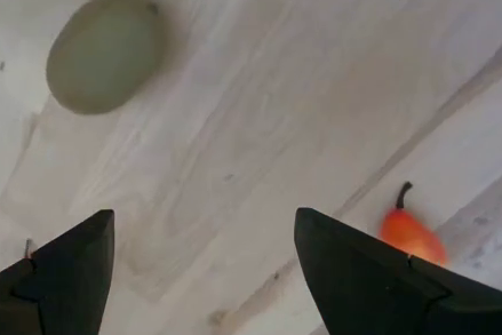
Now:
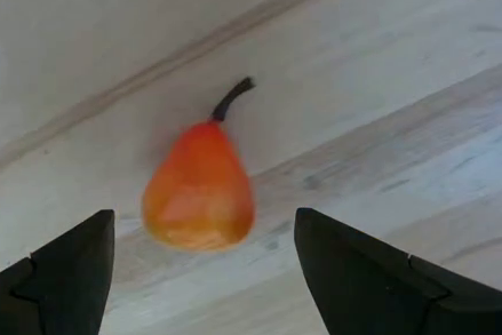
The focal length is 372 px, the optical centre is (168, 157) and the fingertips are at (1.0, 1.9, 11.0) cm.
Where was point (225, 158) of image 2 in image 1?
[412, 226]
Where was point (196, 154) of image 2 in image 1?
[395, 228]
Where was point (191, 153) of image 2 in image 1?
[392, 228]
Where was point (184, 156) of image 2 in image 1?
[389, 230]
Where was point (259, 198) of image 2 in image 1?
[445, 241]
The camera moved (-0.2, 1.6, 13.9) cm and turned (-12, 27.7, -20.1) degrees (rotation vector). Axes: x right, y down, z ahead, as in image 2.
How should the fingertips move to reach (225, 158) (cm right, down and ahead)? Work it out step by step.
In image 1: (412, 226)
Lens distortion: small, but the shift is too small to rely on once the turn is undone
Depth ≈ 10.3 cm
Right of the camera = (x − centre x) × depth ÷ focal length = (225 − 168) × 10.3 ÷ 372 = 1.6 cm
Down from the camera = (y − centre y) × depth ÷ focal length = (158 − 157) × 10.3 ÷ 372 = 0.0 cm
Offset = (right, down, depth) − fingertips = (1.6, 0.0, 10.3) − (1.0, 1.9, 11.0) = (0.6, -1.9, -0.7) cm
Between the fingers? no
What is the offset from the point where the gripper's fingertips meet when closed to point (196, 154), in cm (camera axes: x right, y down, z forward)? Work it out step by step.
In image 1: (395, 228)
Lens distortion: small, but the shift is too small to rely on once the turn is undone
Depth ≈ 10.3 cm
Right of the camera = (x − centre x) × depth ÷ focal length = (196 − 168) × 10.3 ÷ 372 = 0.8 cm
Down from the camera = (y − centre y) × depth ÷ focal length = (154 − 157) × 10.3 ÷ 372 = -0.1 cm
Offset = (right, down, depth) − fingertips = (0.8, -0.1, 10.3) − (1.0, 1.9, 11.0) = (-0.2, -2.0, -0.7) cm
Between the fingers? no
